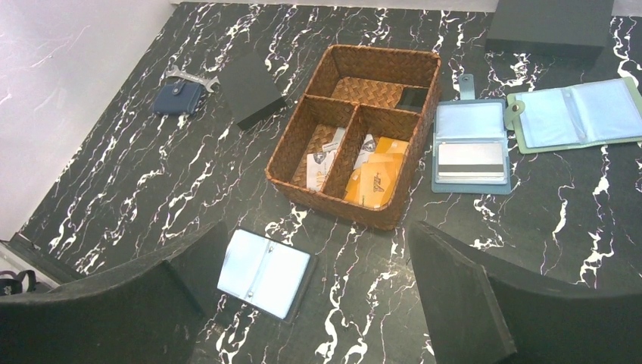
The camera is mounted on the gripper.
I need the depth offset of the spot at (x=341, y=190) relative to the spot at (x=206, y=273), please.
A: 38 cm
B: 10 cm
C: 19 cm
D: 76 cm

A

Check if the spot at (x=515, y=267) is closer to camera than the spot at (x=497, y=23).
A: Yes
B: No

A

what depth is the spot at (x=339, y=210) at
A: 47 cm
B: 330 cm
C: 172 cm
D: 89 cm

A

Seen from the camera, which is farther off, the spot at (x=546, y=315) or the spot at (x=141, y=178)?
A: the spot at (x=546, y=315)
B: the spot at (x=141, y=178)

B

